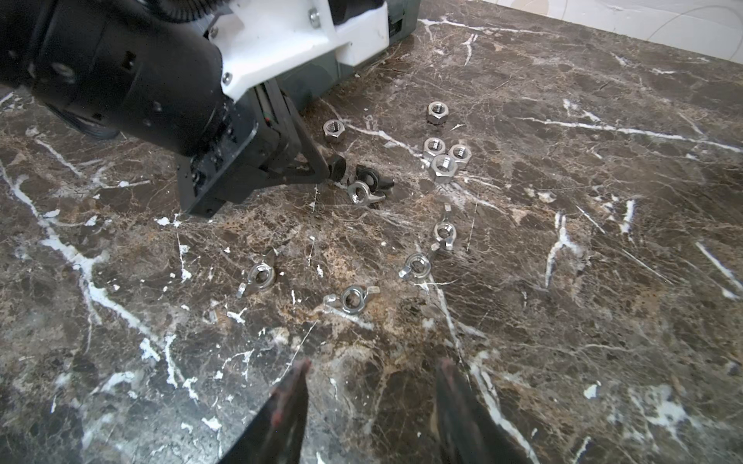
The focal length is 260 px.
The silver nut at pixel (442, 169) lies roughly 20.3 cm from the fingertips.
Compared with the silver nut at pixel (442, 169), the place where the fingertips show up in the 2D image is lower.
